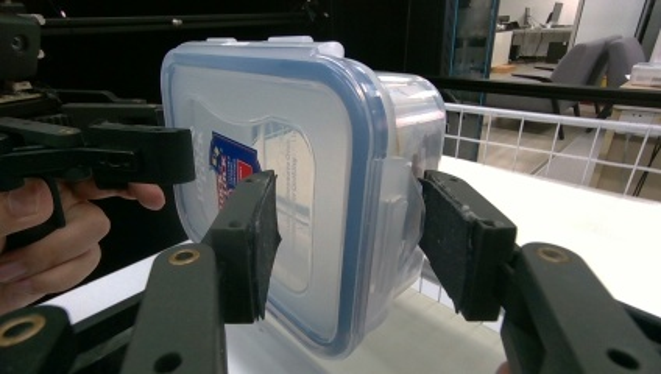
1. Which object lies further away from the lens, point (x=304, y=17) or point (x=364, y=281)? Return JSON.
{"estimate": "point (x=304, y=17)"}
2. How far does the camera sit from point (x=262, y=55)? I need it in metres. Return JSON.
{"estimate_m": 0.10}
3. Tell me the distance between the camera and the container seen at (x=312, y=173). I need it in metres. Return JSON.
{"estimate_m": 0.10}
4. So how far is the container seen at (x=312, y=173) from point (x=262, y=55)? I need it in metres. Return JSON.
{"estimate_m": 0.04}
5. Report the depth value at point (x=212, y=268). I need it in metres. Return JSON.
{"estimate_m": 0.06}
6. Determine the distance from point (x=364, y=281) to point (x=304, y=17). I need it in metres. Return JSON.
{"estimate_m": 1.42}
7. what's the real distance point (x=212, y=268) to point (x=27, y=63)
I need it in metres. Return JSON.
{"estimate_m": 0.18}
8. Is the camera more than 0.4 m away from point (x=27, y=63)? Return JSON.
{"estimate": false}
